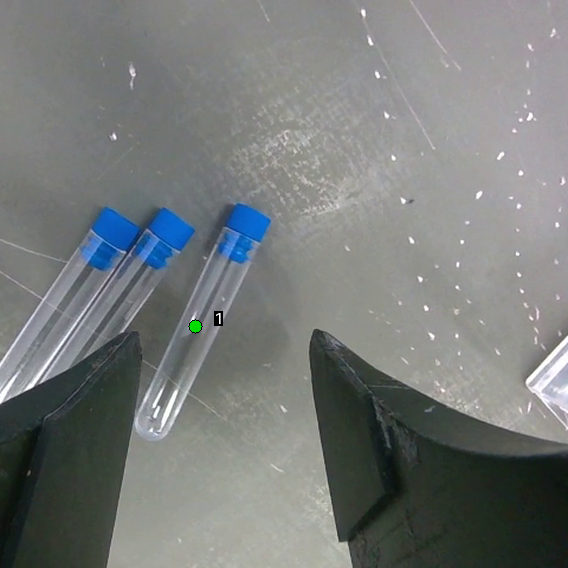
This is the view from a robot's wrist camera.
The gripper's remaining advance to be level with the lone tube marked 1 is 0.010 metres.
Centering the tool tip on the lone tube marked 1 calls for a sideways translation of 0.009 metres left.
